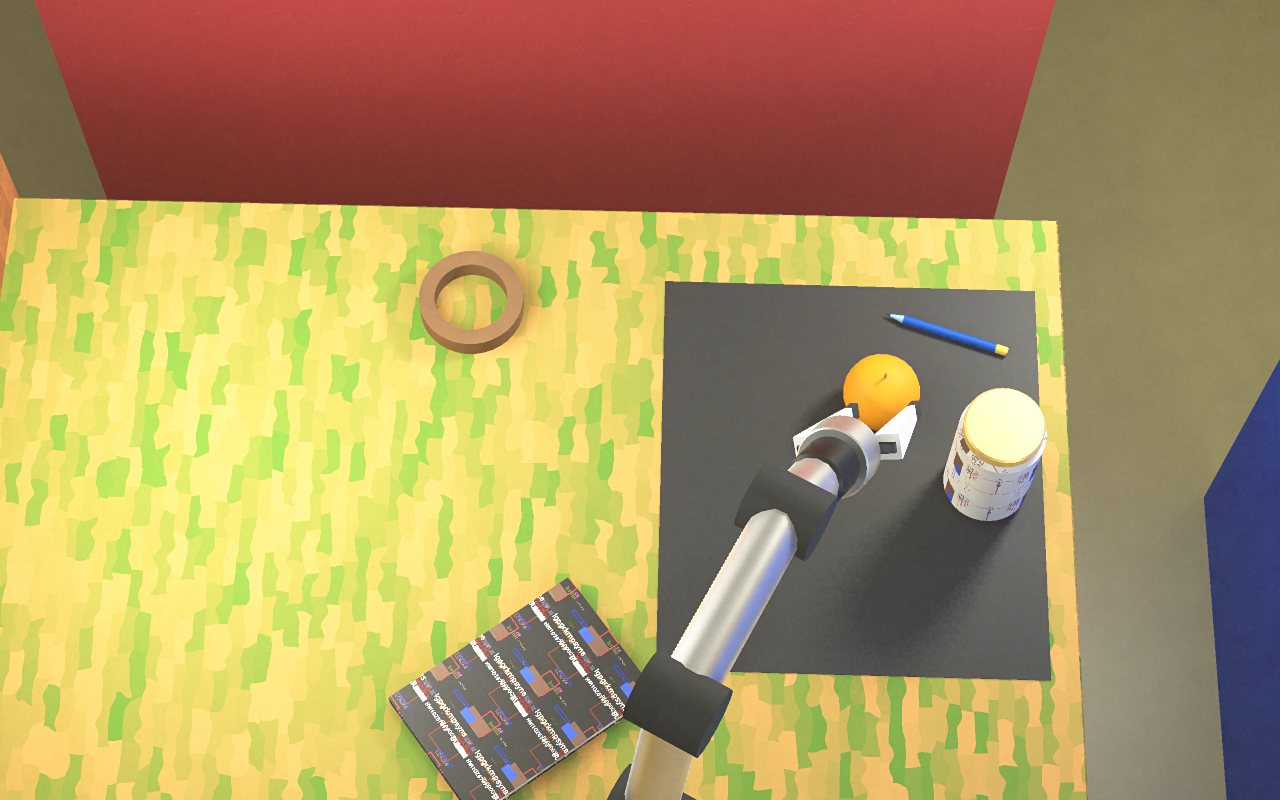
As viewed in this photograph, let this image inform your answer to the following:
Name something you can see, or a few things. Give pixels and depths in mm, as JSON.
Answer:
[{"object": "pen", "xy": [951, 334], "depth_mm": 2697}, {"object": "book", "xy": [519, 696], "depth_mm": 2524}]

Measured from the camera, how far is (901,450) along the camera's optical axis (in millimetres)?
2391

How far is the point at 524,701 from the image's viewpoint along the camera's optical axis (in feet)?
8.273

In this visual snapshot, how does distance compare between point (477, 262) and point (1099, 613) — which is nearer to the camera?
point (477, 262)

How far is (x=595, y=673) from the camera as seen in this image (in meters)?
2.534

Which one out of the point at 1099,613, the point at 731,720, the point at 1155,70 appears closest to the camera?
the point at 731,720

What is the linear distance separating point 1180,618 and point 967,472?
98.7 cm

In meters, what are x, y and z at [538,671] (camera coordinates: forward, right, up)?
(2.534, -0.099, -0.266)

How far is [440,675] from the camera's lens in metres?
2.532

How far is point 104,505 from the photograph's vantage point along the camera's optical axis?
2618 millimetres

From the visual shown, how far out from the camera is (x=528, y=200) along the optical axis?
3322mm

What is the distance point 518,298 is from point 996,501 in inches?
21.16

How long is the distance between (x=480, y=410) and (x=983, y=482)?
0.523 meters

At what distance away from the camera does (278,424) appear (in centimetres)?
265.7

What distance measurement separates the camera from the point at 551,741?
98.63 inches

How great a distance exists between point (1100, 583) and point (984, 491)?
93.8 centimetres

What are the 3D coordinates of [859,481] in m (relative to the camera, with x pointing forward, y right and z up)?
(2.370, 0.201, -0.075)

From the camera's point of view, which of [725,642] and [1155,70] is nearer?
[725,642]
